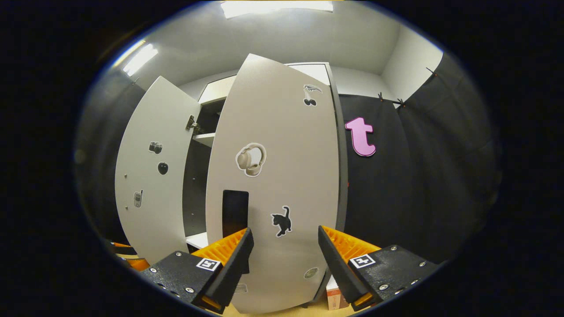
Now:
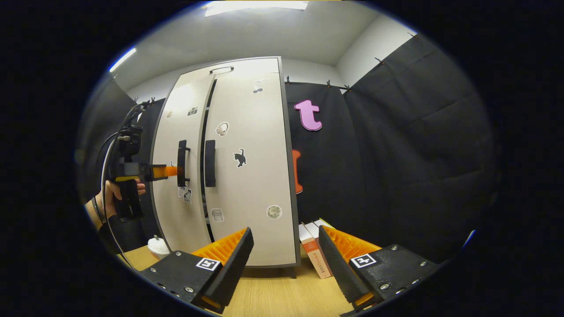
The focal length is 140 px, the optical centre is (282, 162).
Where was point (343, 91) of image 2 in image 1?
[396, 107]
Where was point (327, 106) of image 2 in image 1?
[380, 126]
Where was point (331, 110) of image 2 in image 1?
[385, 131]
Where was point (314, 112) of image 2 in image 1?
[368, 134]
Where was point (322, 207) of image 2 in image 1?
hidden
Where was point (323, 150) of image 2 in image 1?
[375, 181]
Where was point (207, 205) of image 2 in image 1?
hidden
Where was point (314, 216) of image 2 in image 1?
hidden
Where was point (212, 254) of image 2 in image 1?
on the gripper
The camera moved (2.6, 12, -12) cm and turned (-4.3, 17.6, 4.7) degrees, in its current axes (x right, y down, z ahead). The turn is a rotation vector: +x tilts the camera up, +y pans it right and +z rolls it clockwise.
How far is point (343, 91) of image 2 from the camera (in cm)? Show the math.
Match in image 1: (396, 107)
Lens distortion: too large to triangulate
Depth ≈ 106.1 cm
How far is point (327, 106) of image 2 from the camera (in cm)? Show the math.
Match in image 1: (380, 126)
Lens distortion: too large to triangulate
Depth ≈ 98.0 cm
